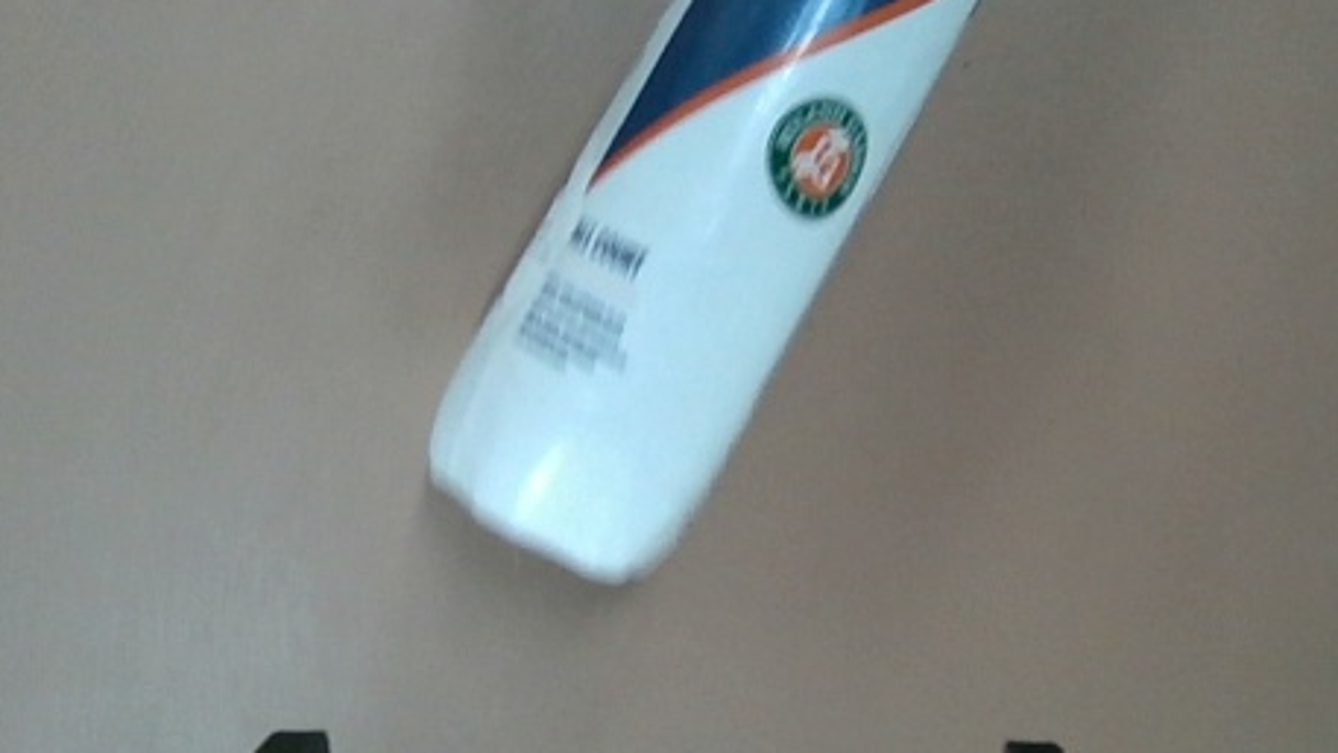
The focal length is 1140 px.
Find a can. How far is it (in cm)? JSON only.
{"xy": [628, 347], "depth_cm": 27.5}
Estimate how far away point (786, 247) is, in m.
0.283
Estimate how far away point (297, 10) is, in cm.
31.4
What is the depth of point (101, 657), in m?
0.322
